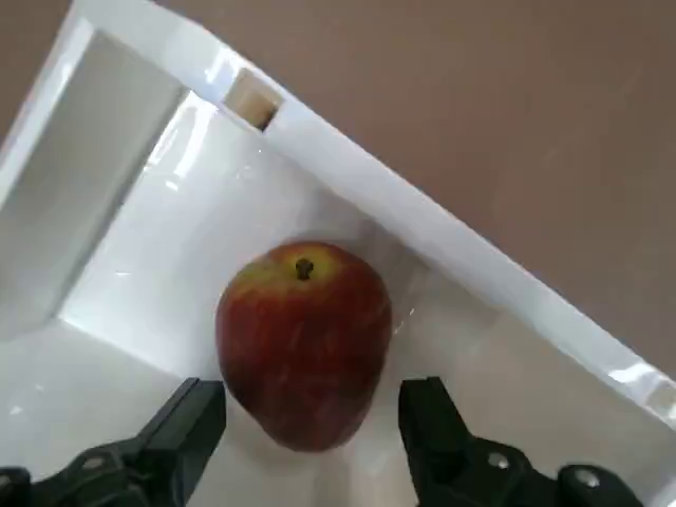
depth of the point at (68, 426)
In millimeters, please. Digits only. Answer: 151
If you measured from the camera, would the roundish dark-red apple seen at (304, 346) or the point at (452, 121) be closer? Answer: roundish dark-red apple seen at (304, 346)
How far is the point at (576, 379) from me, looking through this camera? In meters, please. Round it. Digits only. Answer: 0.16
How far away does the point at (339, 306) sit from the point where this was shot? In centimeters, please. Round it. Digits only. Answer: 15
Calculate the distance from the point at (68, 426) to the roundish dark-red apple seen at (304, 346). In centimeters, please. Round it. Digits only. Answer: 10
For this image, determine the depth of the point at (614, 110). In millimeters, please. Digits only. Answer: 203
